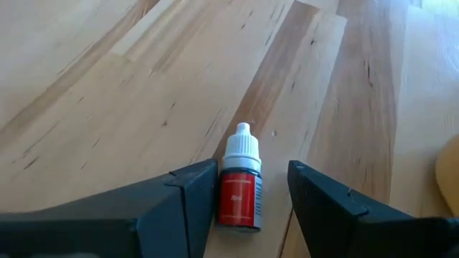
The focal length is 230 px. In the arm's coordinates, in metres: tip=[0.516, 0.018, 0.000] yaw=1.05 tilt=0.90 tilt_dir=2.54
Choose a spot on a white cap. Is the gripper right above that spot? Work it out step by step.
White cap: at (241, 157)
Where the gripper would land: (256, 169)
Gap right in the image ~ -0.009 m
Gap up in the image ~ 0.001 m
Image right, in the arm's axes = (cos(yaw), sin(yaw)) = (cos(1.05), sin(1.05)) = (0.498, 0.867)
Image up, in the arm's axes = (-sin(yaw), cos(yaw)) = (-0.867, 0.498)
Move = gap right * image right + gap up * image up = -0.009 * (0.498, 0.867) + 0.001 * (-0.867, 0.498) = (-0.005, -0.007) m
New position = tip + move = (0.516, 0.018) + (-0.005, -0.007) = (0.511, 0.011) m
Distance to move = sqrt((-0.005)**2 + (-0.007)**2) = 0.009 m
Lined up (within 0.02 m)? 0.009 < 0.02, so yes
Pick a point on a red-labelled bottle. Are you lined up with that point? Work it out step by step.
Red-labelled bottle: at (239, 206)
Where the gripper would land: (256, 169)
Gap right in the image ~ -0.009 m
Gap up in the image ~ -0.019 m
Image right, in the arm's axes = (cos(yaw), sin(yaw)) = (cos(1.05), sin(1.05)) = (0.498, 0.867)
Image up, in the arm's axes = (-sin(yaw), cos(yaw)) = (-0.867, 0.498)
Move = gap right * image right + gap up * image up = -0.009 * (0.498, 0.867) + (-0.019) * (-0.867, 0.498) = (0.012, -0.017) m
New position = tip + move = (0.516, 0.018) + (0.012, -0.017) = (0.528, 0.001) m
Distance to move = sqrt(0.012**2 + (-0.017)**2) = 0.021 m
Lined up (within 0.02 m)? 0.021 >= 0.02, so no
